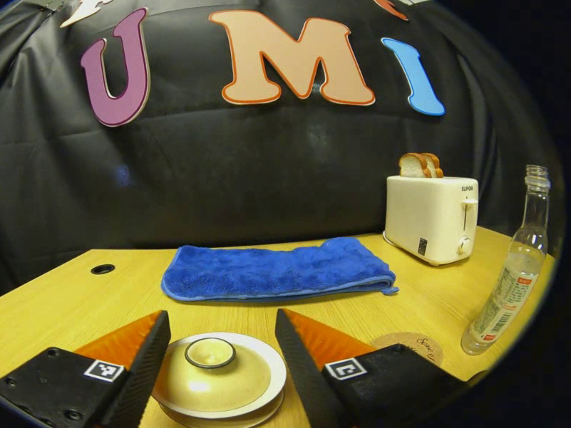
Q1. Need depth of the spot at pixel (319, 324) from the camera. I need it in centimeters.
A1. 12.5 centimeters

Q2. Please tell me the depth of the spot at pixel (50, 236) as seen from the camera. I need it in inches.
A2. 14.1 inches

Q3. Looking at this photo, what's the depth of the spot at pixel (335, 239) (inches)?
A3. 16.3 inches

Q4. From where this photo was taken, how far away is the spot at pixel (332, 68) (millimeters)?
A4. 391 millimeters

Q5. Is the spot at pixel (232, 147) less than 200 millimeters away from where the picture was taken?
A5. No

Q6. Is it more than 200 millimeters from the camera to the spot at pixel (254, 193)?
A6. Yes

